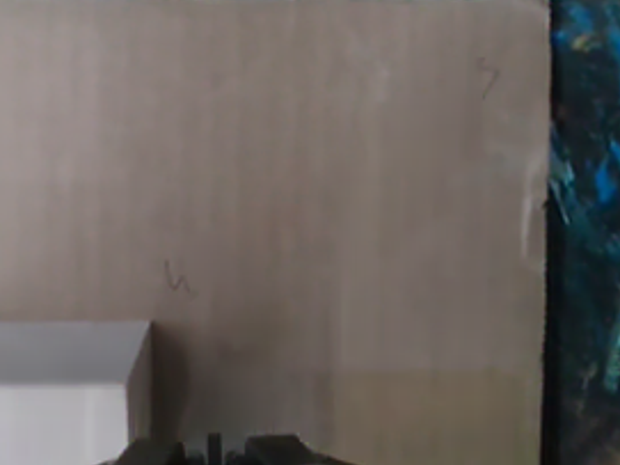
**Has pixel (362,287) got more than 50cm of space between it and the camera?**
nope

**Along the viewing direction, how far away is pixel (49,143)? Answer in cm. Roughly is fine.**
28

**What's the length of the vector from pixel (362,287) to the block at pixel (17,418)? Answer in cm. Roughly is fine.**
11

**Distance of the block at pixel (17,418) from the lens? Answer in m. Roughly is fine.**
0.22

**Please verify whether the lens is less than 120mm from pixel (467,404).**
nope

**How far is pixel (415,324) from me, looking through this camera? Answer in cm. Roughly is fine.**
30

